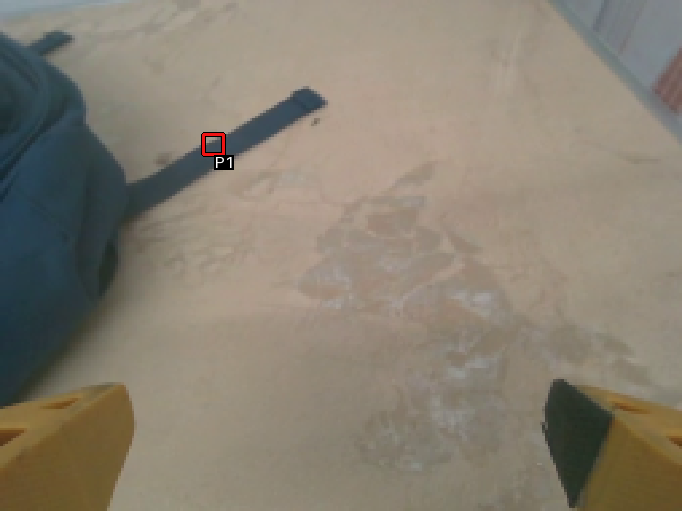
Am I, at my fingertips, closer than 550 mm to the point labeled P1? yes
